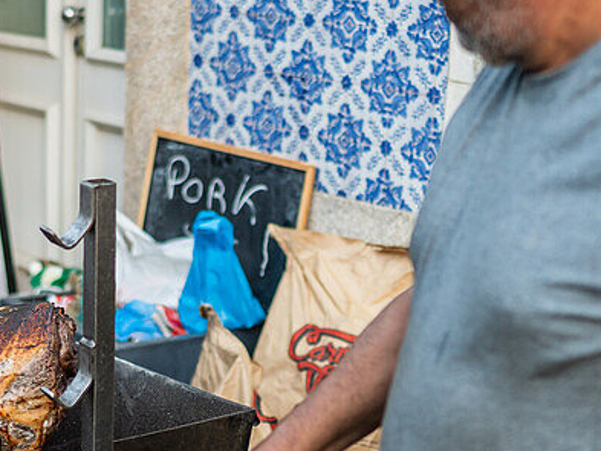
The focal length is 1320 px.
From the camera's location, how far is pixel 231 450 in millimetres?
2409

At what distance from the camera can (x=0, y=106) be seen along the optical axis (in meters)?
6.18

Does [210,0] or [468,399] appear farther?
[210,0]

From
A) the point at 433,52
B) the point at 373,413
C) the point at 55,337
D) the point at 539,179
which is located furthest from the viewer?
the point at 433,52

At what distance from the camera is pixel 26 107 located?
236 inches

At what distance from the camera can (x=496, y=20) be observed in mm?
1376

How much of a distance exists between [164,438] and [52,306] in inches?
11.8

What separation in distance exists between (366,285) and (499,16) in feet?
7.61

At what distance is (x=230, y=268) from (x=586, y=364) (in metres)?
2.84

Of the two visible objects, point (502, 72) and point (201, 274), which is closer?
point (502, 72)

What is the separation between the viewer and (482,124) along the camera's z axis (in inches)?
58.5

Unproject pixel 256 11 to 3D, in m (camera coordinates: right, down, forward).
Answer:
(-0.15, -0.69, 4.26)

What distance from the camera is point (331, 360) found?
3.56 metres

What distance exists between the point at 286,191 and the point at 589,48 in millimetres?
2870

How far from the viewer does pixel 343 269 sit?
3.70 m

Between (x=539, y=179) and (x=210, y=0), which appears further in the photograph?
(x=210, y=0)

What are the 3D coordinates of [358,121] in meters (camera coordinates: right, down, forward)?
(0.17, -0.31, 3.99)

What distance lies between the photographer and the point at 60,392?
2.20m

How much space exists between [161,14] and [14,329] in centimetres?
258

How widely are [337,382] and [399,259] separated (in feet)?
6.43

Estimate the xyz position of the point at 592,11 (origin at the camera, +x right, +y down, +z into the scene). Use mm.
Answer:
(295, -217, 1353)

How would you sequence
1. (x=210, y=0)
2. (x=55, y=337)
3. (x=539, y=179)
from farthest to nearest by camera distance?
(x=210, y=0), (x=55, y=337), (x=539, y=179)

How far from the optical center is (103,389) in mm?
2008
